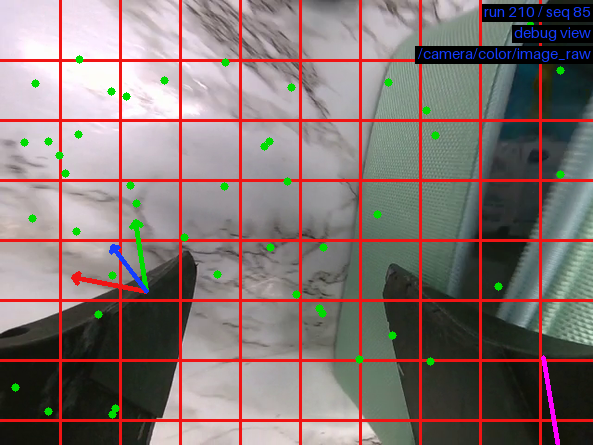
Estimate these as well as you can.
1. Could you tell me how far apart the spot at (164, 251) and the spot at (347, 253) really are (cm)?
9.8 centimeters
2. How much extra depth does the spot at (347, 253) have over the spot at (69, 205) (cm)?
5.1 centimeters
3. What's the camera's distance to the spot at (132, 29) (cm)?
14.9 centimeters
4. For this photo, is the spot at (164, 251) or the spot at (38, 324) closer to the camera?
the spot at (38, 324)
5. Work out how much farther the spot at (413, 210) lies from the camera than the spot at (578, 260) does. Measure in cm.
5.5 centimeters
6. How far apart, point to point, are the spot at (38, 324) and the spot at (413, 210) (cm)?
13.2 centimeters
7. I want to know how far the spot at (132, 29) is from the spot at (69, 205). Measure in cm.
7.9 centimeters
